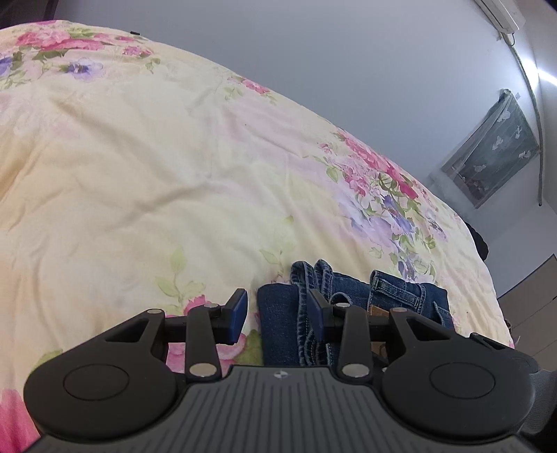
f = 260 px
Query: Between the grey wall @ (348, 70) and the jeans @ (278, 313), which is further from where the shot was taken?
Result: The grey wall.
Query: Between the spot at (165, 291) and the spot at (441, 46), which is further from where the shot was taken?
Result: The spot at (441, 46).
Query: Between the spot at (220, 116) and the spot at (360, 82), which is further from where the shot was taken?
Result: The spot at (360, 82).
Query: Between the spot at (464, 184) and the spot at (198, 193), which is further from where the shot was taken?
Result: The spot at (464, 184).
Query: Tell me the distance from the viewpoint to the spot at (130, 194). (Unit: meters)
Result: 0.215 metres.
